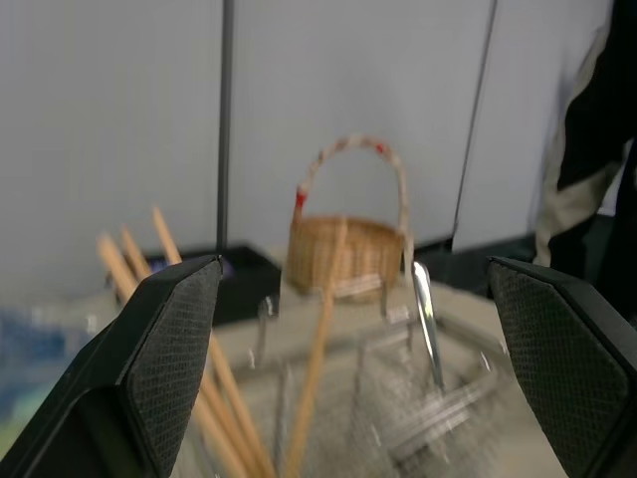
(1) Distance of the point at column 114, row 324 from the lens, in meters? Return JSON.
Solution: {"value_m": 0.066}
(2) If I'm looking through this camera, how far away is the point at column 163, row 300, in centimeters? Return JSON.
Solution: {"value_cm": 7.0}
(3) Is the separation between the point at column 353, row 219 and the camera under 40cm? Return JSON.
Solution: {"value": false}
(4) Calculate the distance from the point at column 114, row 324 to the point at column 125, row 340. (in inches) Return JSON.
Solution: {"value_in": 0.2}
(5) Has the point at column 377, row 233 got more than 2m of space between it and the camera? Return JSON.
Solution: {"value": false}
